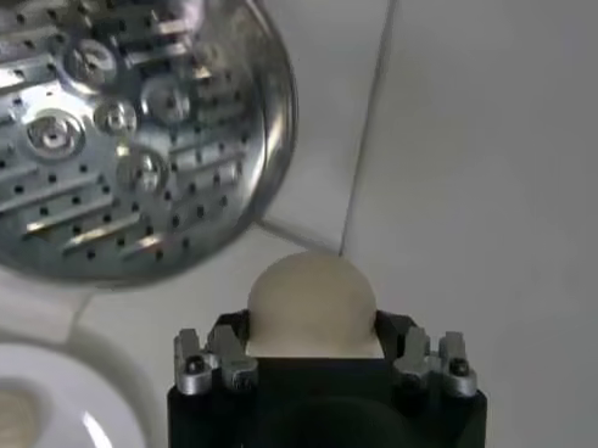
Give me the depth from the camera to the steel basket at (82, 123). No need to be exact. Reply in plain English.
0.34 metres or so.

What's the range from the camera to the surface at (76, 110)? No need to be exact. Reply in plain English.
Roughly 0.34 metres from the viewpoint.

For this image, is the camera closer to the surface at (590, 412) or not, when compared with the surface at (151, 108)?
no

